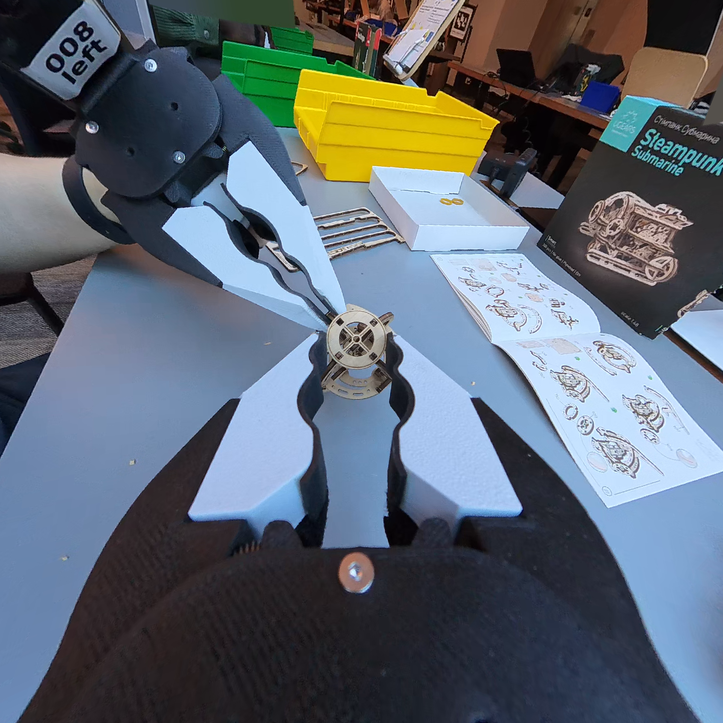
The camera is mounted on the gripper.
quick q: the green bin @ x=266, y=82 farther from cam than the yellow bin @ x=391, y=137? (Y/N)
Y

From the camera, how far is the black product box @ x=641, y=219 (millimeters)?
321 millimeters

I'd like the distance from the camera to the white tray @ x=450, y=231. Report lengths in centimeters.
37.5 centimeters

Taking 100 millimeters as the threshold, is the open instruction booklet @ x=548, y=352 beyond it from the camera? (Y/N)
Y

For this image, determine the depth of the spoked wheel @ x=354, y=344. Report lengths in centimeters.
15.0 centimeters

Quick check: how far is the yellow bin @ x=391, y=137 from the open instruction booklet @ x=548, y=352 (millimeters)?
397 millimeters

